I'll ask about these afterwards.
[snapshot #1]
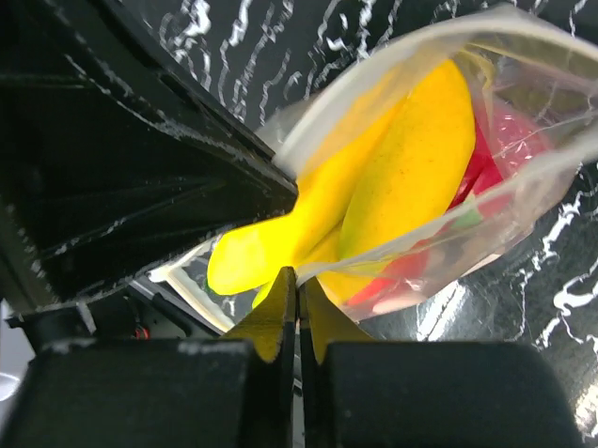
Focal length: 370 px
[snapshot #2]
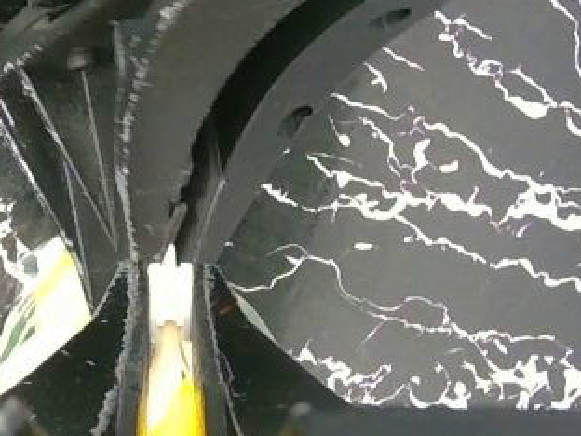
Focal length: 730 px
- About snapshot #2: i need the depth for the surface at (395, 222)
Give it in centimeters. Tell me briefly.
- 42.0 cm, roughly.
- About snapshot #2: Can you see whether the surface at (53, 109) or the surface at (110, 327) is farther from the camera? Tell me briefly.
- Looks like the surface at (53, 109).
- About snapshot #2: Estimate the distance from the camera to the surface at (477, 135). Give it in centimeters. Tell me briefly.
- Estimated at 43.7 cm.
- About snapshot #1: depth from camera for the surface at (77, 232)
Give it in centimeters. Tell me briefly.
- Close to 8.6 cm.
